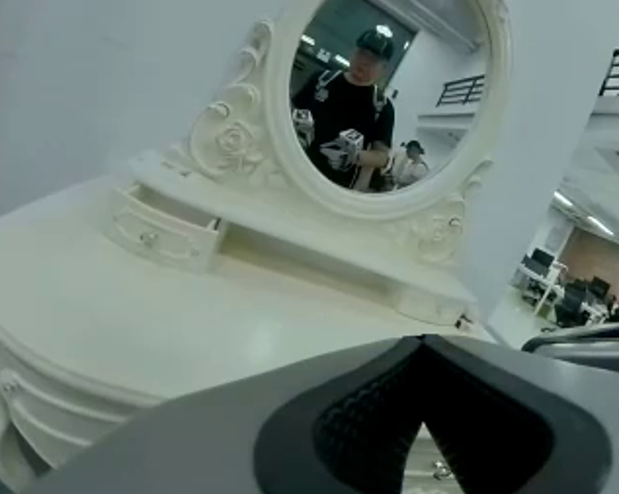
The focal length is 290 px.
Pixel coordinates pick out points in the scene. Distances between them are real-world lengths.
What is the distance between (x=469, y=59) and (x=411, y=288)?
58.0 centimetres

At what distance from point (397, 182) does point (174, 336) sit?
1.770ft

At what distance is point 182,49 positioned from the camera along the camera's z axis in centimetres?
52.6

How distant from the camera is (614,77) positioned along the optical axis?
1.705 meters

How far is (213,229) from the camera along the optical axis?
52.2 cm

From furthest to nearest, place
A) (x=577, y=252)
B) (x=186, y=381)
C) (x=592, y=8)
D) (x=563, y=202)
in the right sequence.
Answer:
(x=577, y=252) > (x=563, y=202) > (x=592, y=8) > (x=186, y=381)

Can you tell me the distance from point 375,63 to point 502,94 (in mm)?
331

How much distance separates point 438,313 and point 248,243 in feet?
1.453

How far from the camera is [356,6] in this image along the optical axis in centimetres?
50.7

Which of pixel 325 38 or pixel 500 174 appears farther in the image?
pixel 500 174

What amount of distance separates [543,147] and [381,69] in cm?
53.8

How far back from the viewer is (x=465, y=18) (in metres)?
0.505

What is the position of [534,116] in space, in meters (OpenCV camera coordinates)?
(0.593, -0.352, 0.588)

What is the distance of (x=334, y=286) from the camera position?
0.654 m

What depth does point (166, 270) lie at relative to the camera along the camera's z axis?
465mm

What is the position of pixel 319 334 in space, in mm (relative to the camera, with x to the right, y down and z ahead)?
(12, 140, 482)

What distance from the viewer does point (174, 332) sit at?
1.219ft

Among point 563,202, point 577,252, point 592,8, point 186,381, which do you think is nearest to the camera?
point 186,381

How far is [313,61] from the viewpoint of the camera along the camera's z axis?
555 mm

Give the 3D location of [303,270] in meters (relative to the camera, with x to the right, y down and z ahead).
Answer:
(-0.013, 0.051, 0.662)

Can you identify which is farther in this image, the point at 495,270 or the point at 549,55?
the point at 495,270

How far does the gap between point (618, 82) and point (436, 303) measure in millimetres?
3729

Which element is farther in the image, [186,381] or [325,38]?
[325,38]
